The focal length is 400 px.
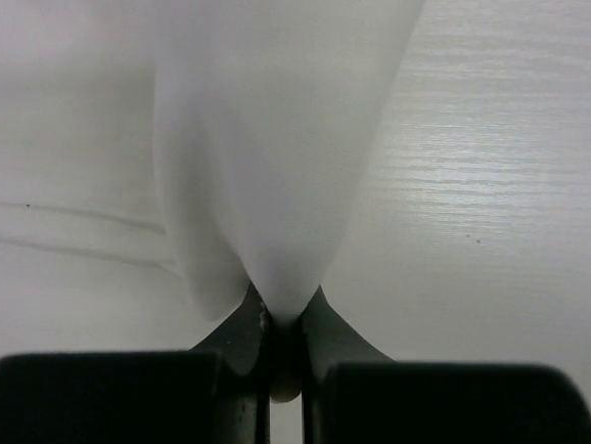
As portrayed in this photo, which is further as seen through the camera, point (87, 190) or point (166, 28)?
point (87, 190)

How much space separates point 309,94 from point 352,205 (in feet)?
0.154

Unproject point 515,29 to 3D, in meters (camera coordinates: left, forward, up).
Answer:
(-0.075, 0.138, 0.066)

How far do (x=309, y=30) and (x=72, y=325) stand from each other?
183 mm

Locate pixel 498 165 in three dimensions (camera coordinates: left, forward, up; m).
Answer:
(-0.078, 0.154, 0.022)

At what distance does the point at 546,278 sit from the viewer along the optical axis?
6.56 inches

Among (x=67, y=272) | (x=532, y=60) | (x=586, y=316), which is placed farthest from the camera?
(x=67, y=272)

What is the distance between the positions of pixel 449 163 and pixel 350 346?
10.1 centimetres

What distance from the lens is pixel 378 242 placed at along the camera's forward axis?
170mm

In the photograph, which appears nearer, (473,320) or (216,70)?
(216,70)

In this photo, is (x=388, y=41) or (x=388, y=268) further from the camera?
(x=388, y=268)

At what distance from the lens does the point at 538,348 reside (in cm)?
17.8

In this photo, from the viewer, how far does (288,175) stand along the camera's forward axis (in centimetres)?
16.2

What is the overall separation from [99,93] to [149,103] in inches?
0.84

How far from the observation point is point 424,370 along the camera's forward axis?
33 millimetres

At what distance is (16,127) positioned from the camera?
0.560 feet

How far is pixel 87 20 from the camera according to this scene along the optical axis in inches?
6.00

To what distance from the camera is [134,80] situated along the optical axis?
0.158 metres

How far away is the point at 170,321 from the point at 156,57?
121 mm

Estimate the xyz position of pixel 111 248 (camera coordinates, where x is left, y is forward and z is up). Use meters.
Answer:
(0.086, 0.186, -0.012)

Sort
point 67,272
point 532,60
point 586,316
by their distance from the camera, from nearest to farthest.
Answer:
point 532,60
point 586,316
point 67,272

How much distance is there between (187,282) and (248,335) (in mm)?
106

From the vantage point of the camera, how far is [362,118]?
0.154 metres
